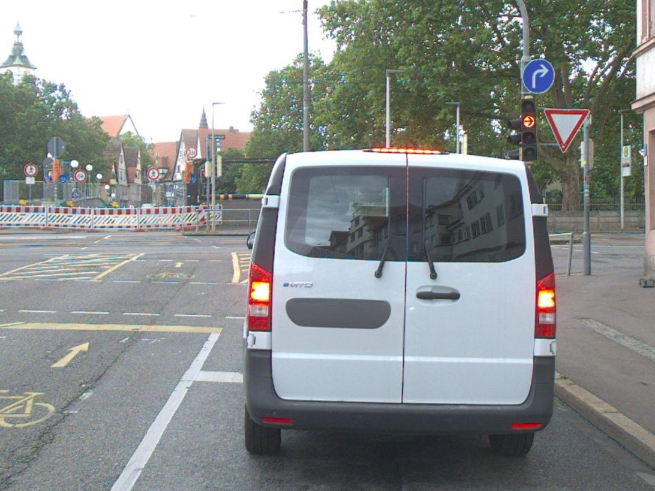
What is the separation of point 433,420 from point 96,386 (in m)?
4.08

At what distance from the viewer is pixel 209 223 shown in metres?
47.4

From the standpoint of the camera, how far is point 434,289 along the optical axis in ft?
17.8

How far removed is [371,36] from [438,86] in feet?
14.2

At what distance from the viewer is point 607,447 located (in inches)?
262

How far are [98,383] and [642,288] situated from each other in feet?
37.1

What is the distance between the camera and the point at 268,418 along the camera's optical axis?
541cm

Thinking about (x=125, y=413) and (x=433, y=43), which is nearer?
(x=125, y=413)

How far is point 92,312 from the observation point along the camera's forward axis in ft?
43.9

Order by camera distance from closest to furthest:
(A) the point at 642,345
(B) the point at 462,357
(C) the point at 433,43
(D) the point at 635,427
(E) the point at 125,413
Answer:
(B) the point at 462,357 → (D) the point at 635,427 → (E) the point at 125,413 → (A) the point at 642,345 → (C) the point at 433,43

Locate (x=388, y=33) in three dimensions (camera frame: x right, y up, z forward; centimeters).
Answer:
(273, 910, 4340)

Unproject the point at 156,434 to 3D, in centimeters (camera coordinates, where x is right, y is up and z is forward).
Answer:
(-117, -124, 674)

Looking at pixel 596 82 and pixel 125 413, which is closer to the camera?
pixel 125 413

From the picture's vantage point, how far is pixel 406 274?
5.42 meters

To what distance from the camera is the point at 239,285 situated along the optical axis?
17764mm

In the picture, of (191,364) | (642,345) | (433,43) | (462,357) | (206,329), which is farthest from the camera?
(433,43)

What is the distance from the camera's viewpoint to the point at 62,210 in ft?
151

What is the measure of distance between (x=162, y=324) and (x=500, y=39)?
3577 centimetres

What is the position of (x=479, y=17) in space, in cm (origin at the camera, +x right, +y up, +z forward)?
(698, 1000, 4405)

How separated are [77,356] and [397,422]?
218 inches

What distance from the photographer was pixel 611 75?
151 ft

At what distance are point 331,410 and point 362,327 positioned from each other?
1.53 ft
